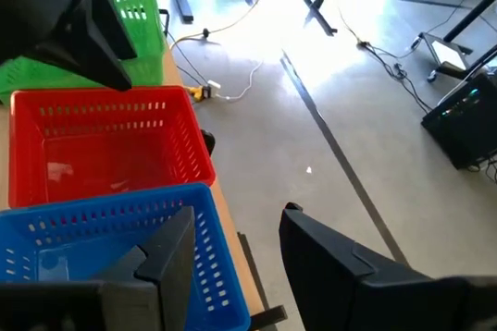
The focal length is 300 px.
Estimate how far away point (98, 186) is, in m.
0.301
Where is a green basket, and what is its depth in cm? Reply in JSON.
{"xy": [23, 74], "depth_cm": 27.7}
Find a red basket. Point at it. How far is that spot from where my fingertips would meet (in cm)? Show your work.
Where the fingertips would meet: at (242, 218), depth ~ 10.9 cm
Red basket: at (104, 141), depth ~ 33.1 cm
Forward = object depth - fingertip depth = 33.1 - 10.9 = 22.2 cm
Right of the fingertips ~ -13.1 cm
Down from the fingertips ~ -4.6 cm
Straight-line distance = sqrt(forward**2 + right**2 + down**2) = sqrt(22.2**2 + (-13.1)**2 + (-4.6)**2) = 26.2 cm
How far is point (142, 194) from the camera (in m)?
0.235
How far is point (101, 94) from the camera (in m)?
0.291
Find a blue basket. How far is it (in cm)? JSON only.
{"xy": [55, 241], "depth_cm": 24.6}
